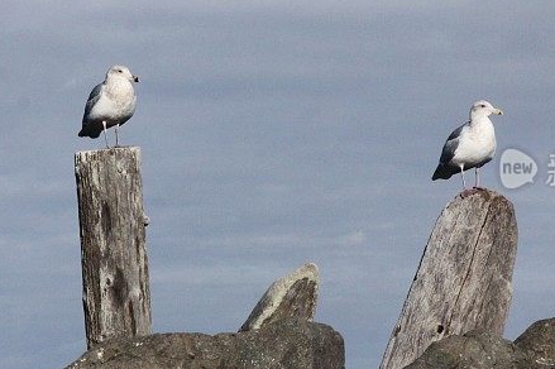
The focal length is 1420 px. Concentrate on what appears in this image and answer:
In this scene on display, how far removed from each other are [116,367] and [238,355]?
1.04m

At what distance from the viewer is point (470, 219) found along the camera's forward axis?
49.1 ft

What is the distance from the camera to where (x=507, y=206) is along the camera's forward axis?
15111 mm

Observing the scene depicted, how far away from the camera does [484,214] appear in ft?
49.2

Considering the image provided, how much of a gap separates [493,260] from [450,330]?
868 mm

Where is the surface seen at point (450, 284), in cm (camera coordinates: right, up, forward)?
(182, -106, 1491)

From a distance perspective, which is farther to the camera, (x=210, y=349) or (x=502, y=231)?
(x=502, y=231)

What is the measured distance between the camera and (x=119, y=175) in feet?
50.0

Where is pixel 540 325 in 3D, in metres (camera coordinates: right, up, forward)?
(2.79, -1.49, 15.06)

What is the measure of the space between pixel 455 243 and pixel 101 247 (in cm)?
379

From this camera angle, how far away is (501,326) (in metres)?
15.2

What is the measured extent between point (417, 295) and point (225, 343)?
3.95m

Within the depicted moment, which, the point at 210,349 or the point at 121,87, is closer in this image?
the point at 210,349

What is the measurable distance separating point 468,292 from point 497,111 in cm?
418

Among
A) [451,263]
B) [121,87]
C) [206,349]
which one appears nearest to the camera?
[206,349]

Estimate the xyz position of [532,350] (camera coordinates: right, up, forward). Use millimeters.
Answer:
(2650, -1725, 14745)

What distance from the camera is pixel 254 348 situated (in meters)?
11.7

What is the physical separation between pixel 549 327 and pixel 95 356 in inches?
224

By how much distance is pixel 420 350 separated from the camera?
14922 mm

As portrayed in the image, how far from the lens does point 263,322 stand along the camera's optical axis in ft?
50.7

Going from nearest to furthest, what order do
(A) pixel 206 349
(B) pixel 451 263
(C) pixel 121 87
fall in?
(A) pixel 206 349 < (B) pixel 451 263 < (C) pixel 121 87

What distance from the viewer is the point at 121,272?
15266mm

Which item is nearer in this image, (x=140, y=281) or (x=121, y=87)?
(x=140, y=281)
